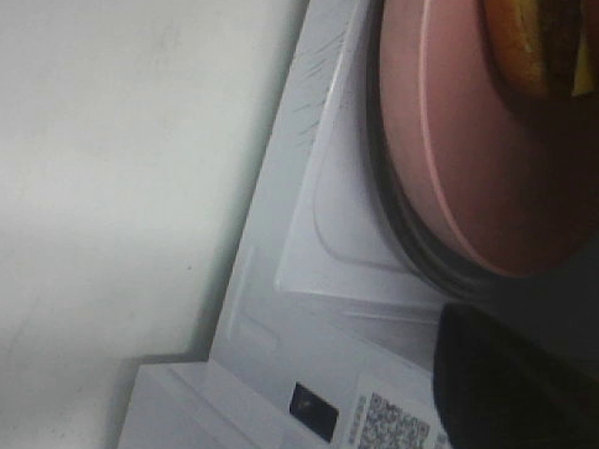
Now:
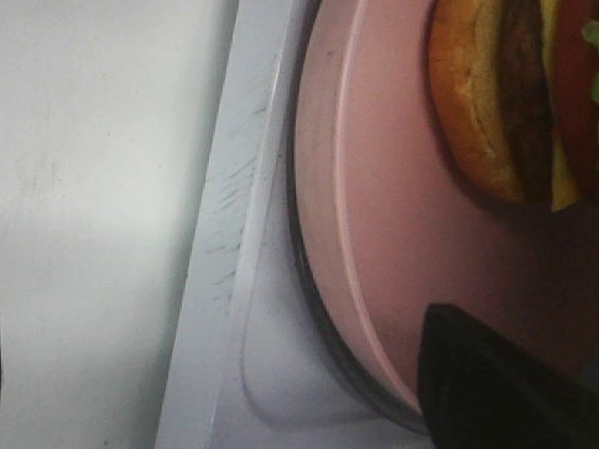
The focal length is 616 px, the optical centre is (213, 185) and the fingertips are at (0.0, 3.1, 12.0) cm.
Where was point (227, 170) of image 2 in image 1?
[315, 46]
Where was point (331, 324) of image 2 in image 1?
[399, 185]
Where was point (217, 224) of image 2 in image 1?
[303, 89]
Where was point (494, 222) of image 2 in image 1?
[521, 122]
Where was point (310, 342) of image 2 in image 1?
[367, 196]
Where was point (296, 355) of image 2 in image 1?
[356, 205]
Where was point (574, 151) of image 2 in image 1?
[596, 45]
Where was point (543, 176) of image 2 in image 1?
[568, 70]
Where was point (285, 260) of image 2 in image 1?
[357, 124]
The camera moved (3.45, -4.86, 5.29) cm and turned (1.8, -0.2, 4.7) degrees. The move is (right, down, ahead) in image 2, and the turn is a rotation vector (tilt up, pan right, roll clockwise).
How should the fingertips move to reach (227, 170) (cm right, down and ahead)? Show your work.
Match in image 1: (315, 46)
Lens distortion: small
With the camera's turn undone = (315, 46) rotated by (-1.8, 0.2, -4.7) degrees = (306, 58)
Shift in y = 58 - 170 = -112 px
Pixels from centre = 58 - 185 = -127 px
Depth = (focal length × move down - pixels from centre × move ahead) / shift = (616 × (-4.86) - (-127) × 5.29) / (-112) = (-2993.76 - (-671.83)) / (-112) = -2321.93 / (-112) = 20.7 cm
Right of the camera = (x - centre x) × depth / focal length = (227 - 213) × 20.7 / 616 = 0.5 cm
Down from the camera = (y - centre y) × depth / focal length = (170 - 185) × 20.7 / 616 = -0.5 cm
Offset = (right, down, depth) - fingertips = (0.5, -0.5, 20.7) - (0.0, 3.1, 12.0) = (0.5, -3.6, 8.7) cm
Between the fingers? no
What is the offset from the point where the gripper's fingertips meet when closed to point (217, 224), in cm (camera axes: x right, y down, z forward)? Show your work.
Match in image 1: (303, 89)
Lens distortion: small
With the camera's turn undone = (303, 89) rotated by (-1.8, 0.2, -4.7) degrees = (297, 102)
Shift in y = 102 - 224 = -122 px
Pixels from centre = 102 - 185 = -83 px
Depth = (focal length × move down - pixels from centre × move ahead) / shift = (616 × (-4.86) - (-83) × 5.29) / (-122) = (-2993.76 - (-439.07)) / (-122) = -2554.69 / (-122) = 20.9 cm
Right of the camera = (x - centre x) × depth / focal length = (217 - 213) × 20.9 / 616 = 0.1 cm
Down from the camera = (y - centre y) × depth / focal length = (224 - 185) × 20.9 / 616 = 1.3 cm
Offset = (right, down, depth) - fingertips = (0.1, 1.3, 20.9) - (0.0, 3.1, 12.0) = (0.1, -1.8, 8.9) cm
Between the fingers? no
